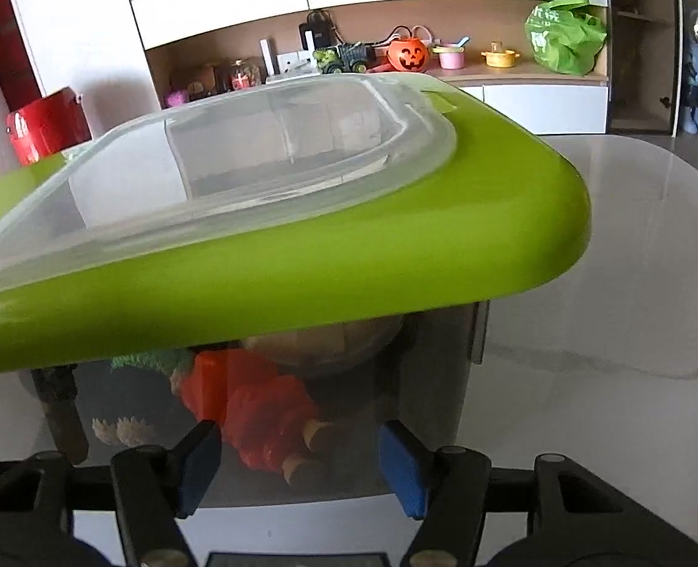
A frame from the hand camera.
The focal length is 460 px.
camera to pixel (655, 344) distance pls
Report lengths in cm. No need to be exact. From the viewpoint of this photo, pixel (655, 344) is 27 centimetres away.
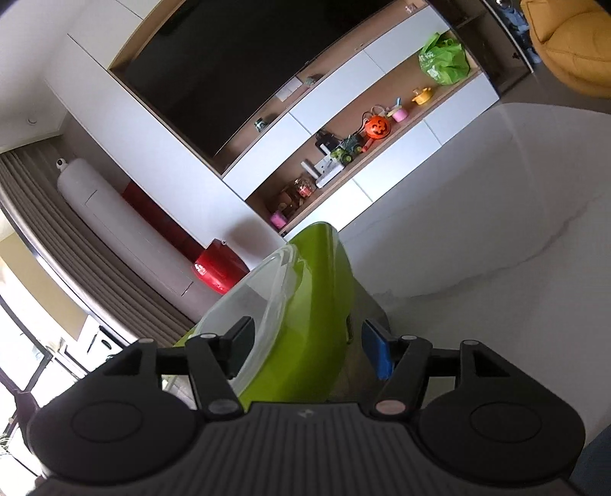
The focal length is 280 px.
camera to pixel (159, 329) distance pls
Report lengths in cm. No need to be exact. From the viewpoint of this photo, pixel (159, 329) is 170 centimetres away.
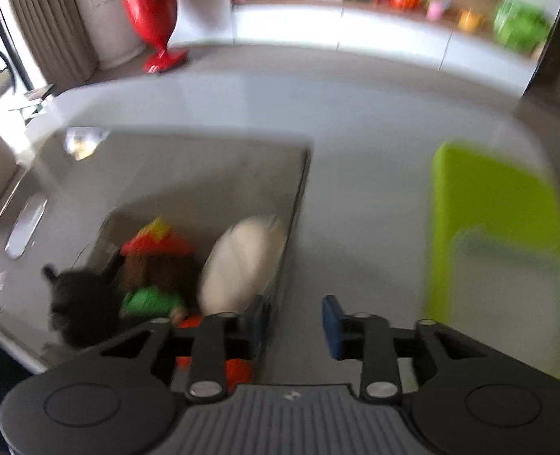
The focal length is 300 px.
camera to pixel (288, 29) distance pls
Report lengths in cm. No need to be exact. From the viewpoint of this photo, pixel (288, 29) is 131 centimetres away.
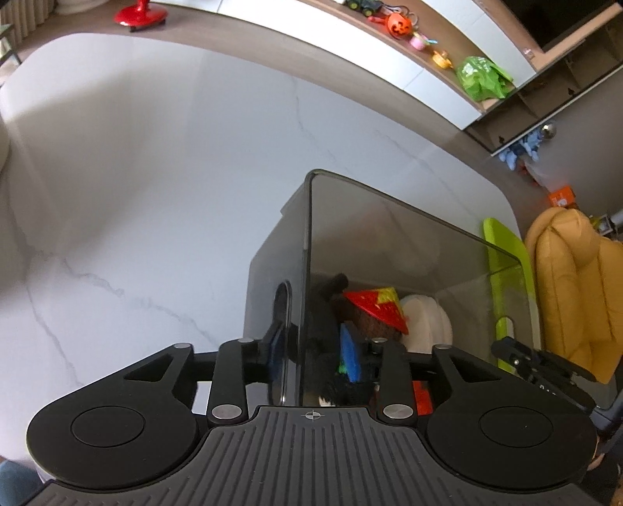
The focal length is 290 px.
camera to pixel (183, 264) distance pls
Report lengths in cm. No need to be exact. From the viewpoint of this photo, pixel (183, 264) is 26 centimetres away.
